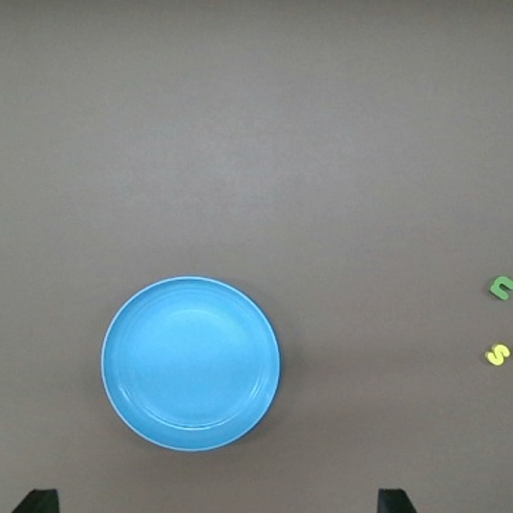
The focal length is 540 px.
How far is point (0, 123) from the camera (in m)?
0.597
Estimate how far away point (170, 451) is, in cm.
63.3
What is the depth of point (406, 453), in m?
0.636
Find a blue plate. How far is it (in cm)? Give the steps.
Location: (189, 346)
Endpoints: (102, 363), (278, 363)
Span in pixels = 278 - 102 = 176 px
Physical span ≈ 19.7 cm
Distance from the camera = focal length · physical span / span in pixels = 540 · 19.7 / 176 = 60.4 cm
